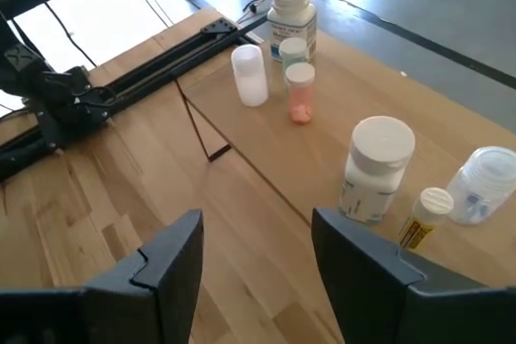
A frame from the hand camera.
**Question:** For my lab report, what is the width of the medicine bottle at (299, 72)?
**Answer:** 2.4 cm

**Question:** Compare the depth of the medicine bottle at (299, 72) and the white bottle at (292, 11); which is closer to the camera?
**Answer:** the medicine bottle

